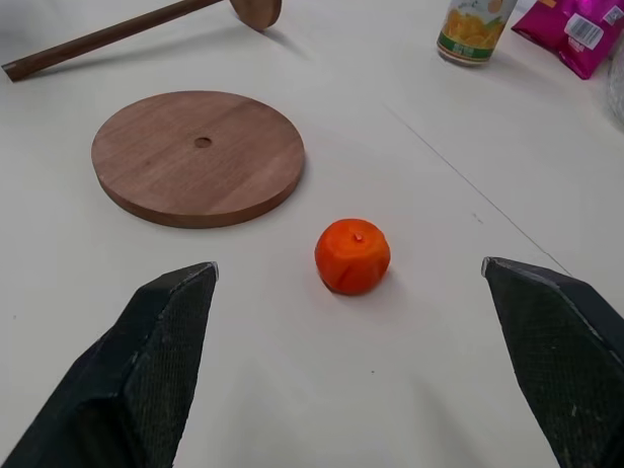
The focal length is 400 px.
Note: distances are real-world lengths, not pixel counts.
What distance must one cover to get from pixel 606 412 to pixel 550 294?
0.070 ft

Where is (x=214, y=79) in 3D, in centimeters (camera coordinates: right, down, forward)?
(-8.6, -13.6, 35.1)

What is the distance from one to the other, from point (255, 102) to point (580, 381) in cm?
29.6

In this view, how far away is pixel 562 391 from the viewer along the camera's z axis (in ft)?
0.233

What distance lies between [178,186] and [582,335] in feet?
0.730

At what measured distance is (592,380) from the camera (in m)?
0.064

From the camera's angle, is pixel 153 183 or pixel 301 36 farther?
pixel 301 36

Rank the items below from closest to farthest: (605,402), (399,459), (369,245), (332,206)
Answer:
(605,402) → (399,459) → (369,245) → (332,206)

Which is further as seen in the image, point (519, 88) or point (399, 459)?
point (519, 88)

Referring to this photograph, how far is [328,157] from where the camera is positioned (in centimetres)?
29.9

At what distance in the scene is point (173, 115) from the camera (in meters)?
0.291

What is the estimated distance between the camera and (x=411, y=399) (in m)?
0.182

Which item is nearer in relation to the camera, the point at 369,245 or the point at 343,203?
the point at 369,245

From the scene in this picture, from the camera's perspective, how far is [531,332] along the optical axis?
0.081 m

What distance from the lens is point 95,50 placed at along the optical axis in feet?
1.157

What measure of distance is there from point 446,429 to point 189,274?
0.466 ft

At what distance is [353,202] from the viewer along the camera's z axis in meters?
0.271

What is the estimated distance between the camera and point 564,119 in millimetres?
407

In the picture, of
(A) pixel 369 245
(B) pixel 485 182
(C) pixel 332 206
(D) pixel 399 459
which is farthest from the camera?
(B) pixel 485 182

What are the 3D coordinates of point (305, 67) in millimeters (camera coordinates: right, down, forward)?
(-6, -164, 395)

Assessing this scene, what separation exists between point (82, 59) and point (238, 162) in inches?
7.69

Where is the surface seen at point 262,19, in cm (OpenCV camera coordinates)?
(-5.1, -22.4, 41.8)

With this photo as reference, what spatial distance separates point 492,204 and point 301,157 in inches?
5.73
